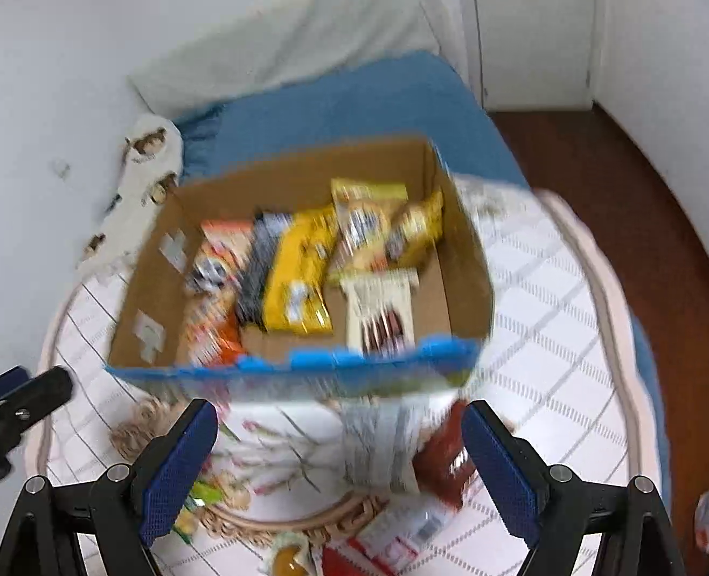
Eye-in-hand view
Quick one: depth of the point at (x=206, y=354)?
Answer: About 300 mm.
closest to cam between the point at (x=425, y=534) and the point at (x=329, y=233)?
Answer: The point at (x=425, y=534).
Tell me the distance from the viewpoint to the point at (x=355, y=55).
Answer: About 1272 mm.
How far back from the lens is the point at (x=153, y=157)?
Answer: About 1122 mm.
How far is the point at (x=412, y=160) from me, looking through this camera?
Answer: About 356 mm.
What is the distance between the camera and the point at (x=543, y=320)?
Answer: About 302 mm.
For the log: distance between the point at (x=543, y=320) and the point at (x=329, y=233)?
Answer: About 252 mm.
